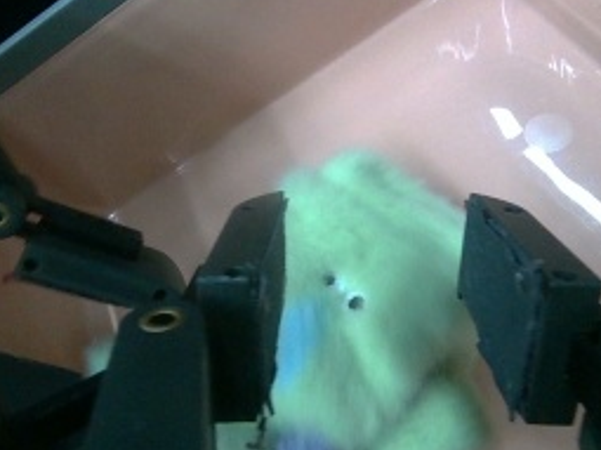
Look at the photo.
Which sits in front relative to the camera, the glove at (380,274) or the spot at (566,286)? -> The spot at (566,286).
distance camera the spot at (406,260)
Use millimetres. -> 124 mm.
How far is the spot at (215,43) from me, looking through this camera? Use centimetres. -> 19.5 cm.
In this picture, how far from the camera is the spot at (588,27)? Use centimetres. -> 18.4 cm.
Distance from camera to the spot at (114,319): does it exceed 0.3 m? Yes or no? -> No.
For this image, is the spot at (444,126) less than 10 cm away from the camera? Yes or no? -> No.
